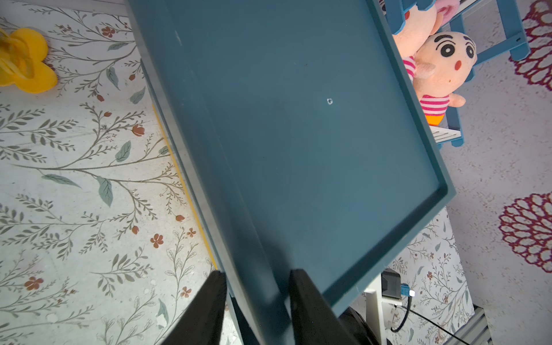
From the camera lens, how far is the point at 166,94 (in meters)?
0.083

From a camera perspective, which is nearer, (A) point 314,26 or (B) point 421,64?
(A) point 314,26

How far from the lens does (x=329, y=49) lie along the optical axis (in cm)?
13.2

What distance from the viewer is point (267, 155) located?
0.340 feet

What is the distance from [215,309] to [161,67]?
93 millimetres

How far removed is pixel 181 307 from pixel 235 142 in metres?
0.268

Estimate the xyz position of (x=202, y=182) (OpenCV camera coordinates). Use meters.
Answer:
(-0.026, 0.005, 0.083)

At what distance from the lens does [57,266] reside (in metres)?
0.223

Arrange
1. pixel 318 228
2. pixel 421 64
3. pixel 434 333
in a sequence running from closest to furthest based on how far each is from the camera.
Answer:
pixel 318 228
pixel 421 64
pixel 434 333

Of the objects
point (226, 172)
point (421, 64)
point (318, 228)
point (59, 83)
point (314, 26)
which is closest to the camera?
point (226, 172)

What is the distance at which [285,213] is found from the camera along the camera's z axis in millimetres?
102

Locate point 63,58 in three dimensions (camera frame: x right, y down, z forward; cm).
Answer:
(-26.3, -14.0, 25.5)

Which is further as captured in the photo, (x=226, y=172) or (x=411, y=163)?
(x=411, y=163)

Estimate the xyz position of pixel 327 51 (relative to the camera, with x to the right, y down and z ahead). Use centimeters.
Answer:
(4.4, -7.6, 13.1)

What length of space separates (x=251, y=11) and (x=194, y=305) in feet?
0.459

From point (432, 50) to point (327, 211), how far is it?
1.384 ft

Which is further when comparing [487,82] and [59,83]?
[487,82]

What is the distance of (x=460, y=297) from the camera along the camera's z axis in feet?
1.642

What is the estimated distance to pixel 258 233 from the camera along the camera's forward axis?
9.5 cm

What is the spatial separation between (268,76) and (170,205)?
23.5cm

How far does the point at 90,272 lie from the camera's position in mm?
233

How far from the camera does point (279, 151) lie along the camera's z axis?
0.350ft

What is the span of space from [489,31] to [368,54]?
0.579 metres
